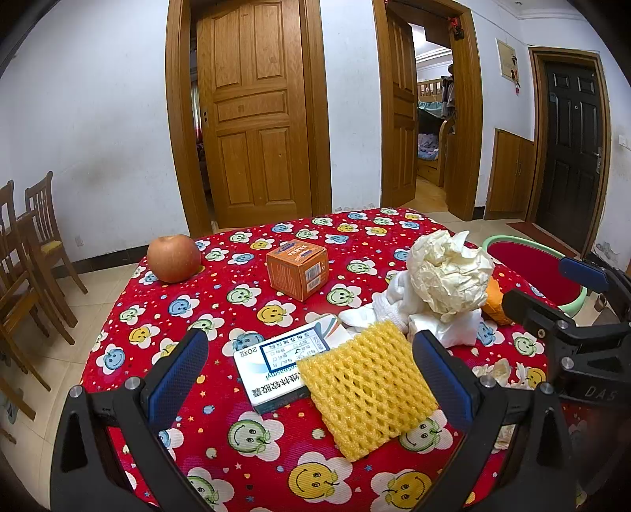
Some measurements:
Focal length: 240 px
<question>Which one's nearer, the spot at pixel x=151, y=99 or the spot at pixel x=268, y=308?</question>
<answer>The spot at pixel x=268, y=308</answer>
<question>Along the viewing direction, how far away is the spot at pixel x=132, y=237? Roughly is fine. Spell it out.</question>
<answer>One hundred forty-one centimetres</answer>
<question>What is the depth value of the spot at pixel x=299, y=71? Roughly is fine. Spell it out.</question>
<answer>One hundred twenty-six centimetres</answer>
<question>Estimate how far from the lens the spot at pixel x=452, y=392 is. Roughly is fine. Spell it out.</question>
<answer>Six centimetres</answer>
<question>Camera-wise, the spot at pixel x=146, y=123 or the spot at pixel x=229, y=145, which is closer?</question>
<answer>The spot at pixel x=146, y=123</answer>
